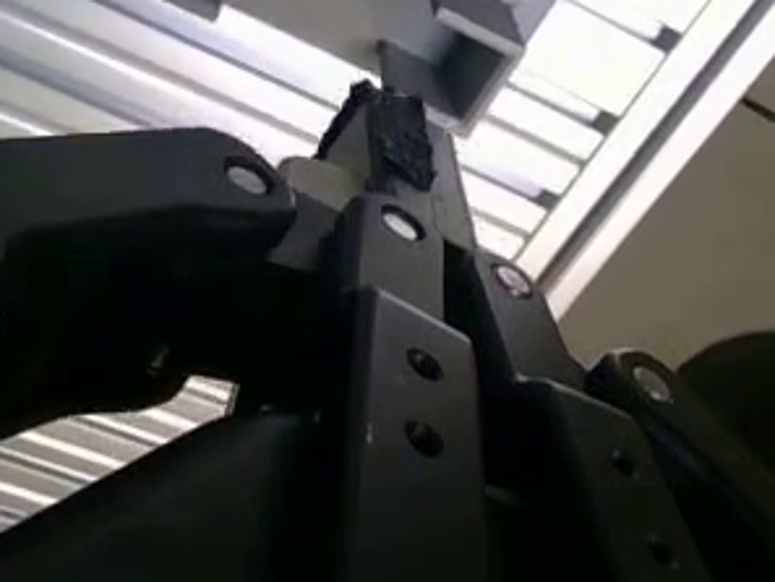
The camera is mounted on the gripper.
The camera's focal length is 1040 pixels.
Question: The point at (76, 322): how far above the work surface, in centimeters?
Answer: 26.9 centimetres

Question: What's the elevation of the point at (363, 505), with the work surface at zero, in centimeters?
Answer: 29.5 centimetres

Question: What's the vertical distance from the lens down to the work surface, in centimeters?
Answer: 34.3 centimetres

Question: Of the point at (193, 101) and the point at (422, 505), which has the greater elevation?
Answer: The point at (422, 505)

